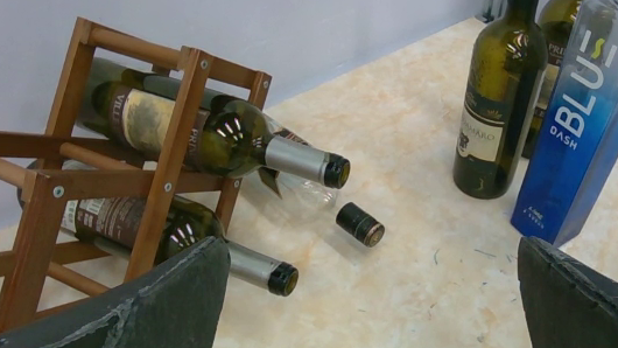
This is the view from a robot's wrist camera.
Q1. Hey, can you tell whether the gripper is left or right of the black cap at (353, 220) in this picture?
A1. right

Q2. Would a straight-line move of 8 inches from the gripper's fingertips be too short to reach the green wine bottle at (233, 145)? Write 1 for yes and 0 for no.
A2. 1

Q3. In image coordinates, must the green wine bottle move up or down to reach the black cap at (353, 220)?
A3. down

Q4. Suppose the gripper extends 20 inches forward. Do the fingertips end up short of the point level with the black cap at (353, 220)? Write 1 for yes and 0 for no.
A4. 0

